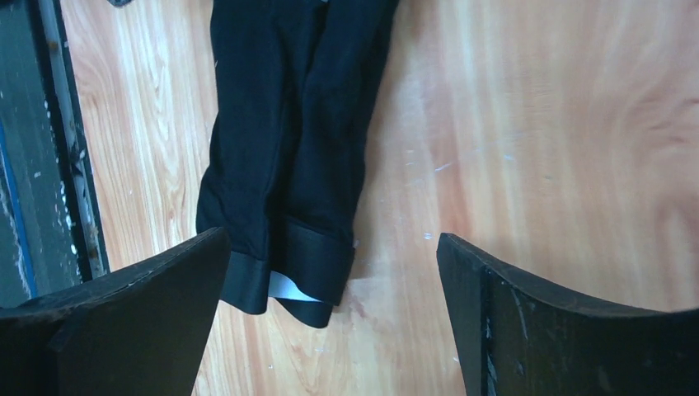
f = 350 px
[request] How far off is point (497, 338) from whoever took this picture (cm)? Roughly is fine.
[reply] Maybe 9 cm.
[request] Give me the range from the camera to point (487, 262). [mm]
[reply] Looks like 103 mm.
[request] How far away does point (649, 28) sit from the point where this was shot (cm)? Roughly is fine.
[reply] Close to 15 cm.
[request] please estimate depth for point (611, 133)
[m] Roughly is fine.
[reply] I'd estimate 0.16 m.
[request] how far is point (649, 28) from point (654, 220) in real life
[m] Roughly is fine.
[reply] It's about 0.08 m.
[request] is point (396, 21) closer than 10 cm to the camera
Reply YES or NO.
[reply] NO.
